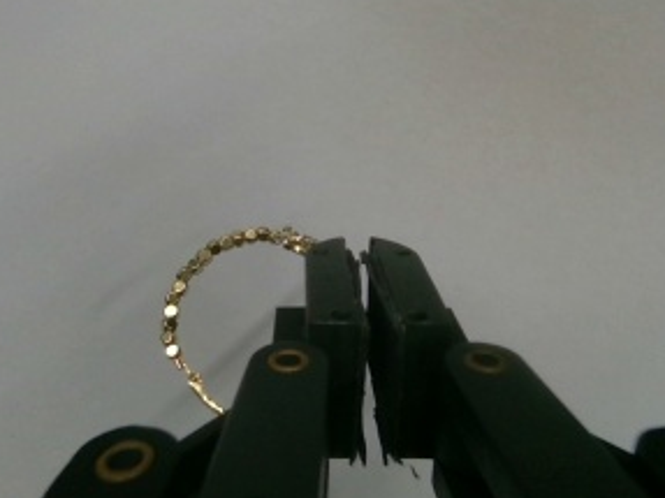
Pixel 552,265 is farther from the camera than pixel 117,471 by 11 cm.
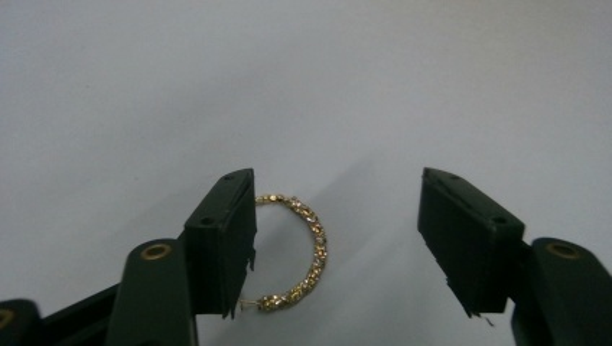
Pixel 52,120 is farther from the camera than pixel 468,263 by 7 cm.
